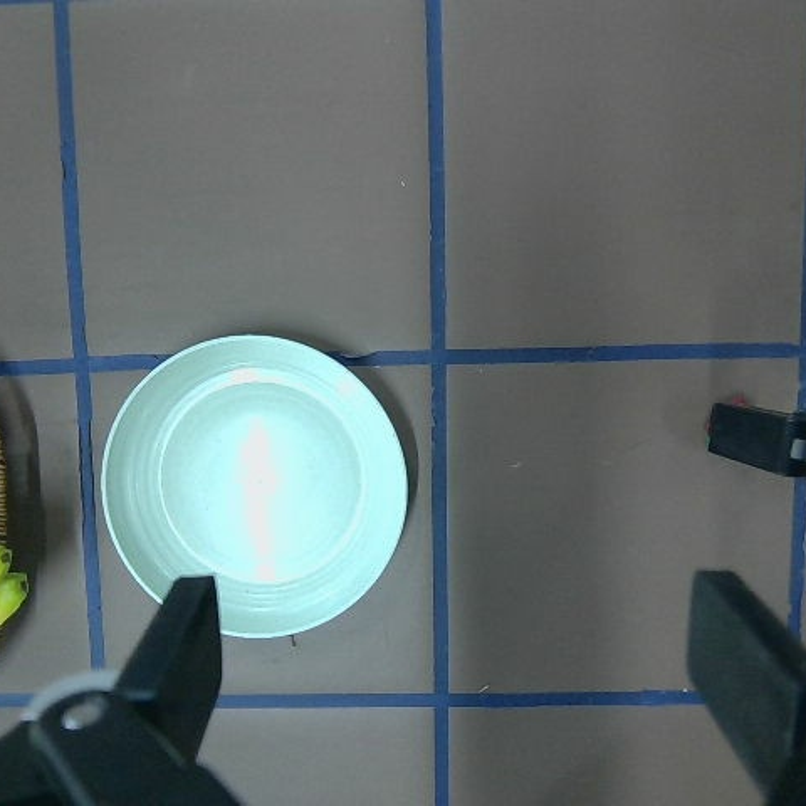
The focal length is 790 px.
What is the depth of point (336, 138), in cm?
50.4
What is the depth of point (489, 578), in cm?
53.1
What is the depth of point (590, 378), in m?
0.52
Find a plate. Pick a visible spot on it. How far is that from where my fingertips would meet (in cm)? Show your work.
Where the fingertips would meet: at (452, 590), depth ≈ 15.9 cm
Plate: at (254, 462), depth ≈ 52.2 cm
Ahead = object depth - fingertip depth = 52.2 - 15.9 = 36.3 cm
Right of the fingertips ≈ -10.6 cm
Down from the fingertips ≈ 0.3 cm
Total distance = √(ahead² + right² + down²) = √(36.3² + (-10.6)² + 0.3²) = 37.8 cm
